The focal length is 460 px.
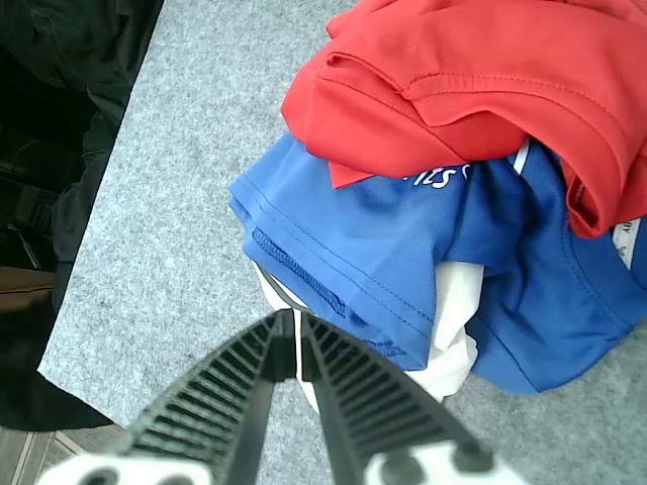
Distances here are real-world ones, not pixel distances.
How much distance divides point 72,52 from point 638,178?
1.783 ft

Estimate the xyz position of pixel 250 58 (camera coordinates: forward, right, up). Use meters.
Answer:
(0.377, -0.059, 0.153)

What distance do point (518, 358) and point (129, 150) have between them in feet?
1.19

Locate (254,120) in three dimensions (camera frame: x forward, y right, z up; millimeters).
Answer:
(366, -54, 98)

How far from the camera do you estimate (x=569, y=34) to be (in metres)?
0.20

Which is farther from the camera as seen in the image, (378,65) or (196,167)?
(196,167)

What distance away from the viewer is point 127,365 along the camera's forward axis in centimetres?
37.8

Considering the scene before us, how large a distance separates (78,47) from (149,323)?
32.1 cm

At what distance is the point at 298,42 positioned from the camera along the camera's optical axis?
1.179 ft

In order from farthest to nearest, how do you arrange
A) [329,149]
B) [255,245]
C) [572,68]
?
[255,245] → [329,149] → [572,68]

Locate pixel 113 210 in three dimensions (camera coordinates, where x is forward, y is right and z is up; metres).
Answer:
(0.415, -0.188, 0.030)

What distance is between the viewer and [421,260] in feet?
0.66

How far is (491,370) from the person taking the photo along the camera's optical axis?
0.25 m

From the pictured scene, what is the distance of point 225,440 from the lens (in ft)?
0.27

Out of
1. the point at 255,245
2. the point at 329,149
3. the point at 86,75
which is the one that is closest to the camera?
the point at 329,149

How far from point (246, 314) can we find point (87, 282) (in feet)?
0.57

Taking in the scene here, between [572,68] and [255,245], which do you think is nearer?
[572,68]

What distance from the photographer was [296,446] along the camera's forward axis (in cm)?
30.7

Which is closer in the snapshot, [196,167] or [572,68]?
[572,68]

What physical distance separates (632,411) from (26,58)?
0.85m

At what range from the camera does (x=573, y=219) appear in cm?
23.0

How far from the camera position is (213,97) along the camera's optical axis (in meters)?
0.39

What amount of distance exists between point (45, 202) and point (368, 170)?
4.819 ft
